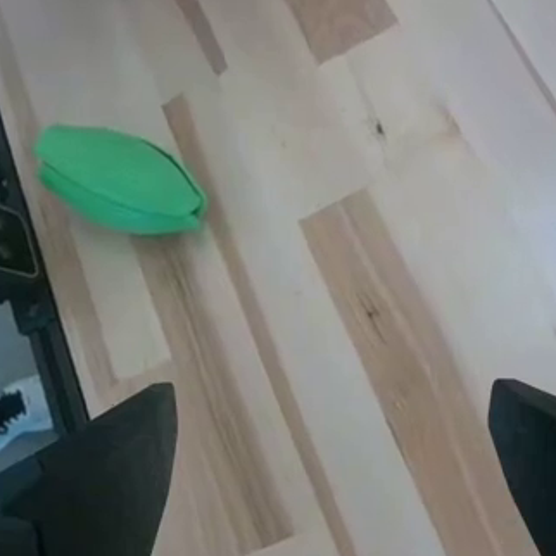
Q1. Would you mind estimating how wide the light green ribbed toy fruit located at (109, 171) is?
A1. Around 0.046 m

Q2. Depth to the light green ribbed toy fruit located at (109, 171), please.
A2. Around 0.272 m

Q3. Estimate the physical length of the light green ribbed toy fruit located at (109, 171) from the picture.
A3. Around 0.086 m

